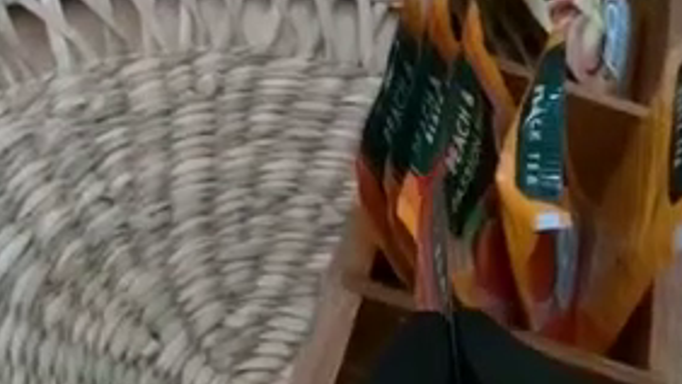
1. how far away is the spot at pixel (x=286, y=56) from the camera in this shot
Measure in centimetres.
Approximately 27.0cm.
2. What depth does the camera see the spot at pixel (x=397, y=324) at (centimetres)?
Roughly 16.1cm.
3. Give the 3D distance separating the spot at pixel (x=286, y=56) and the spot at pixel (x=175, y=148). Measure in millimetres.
They're about 55mm apart.
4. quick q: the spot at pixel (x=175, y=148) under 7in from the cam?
nope
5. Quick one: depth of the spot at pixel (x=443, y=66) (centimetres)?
Maybe 18.2cm.
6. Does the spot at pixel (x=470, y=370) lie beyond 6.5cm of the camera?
yep
